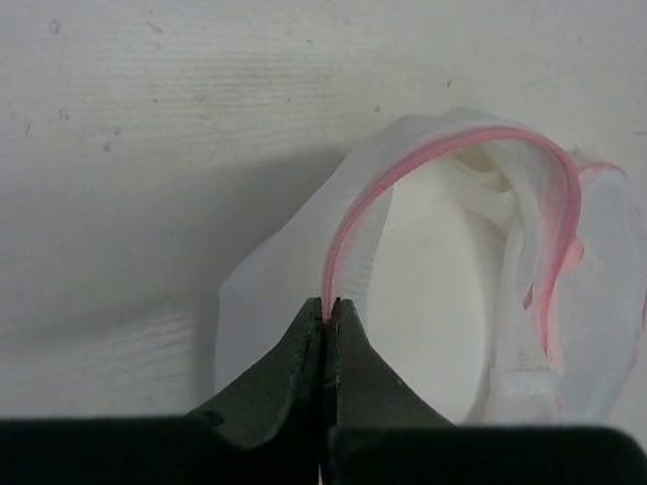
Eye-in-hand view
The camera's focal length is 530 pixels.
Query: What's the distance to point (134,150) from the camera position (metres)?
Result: approx. 0.206 metres
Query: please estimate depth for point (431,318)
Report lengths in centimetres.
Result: approx. 27.4 centimetres
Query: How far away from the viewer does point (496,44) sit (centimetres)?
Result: approx. 26.9 centimetres
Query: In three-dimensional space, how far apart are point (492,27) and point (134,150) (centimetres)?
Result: approx. 18.8 centimetres
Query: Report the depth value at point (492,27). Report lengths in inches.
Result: approx. 10.5 inches
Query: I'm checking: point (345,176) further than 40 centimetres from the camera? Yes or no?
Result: no
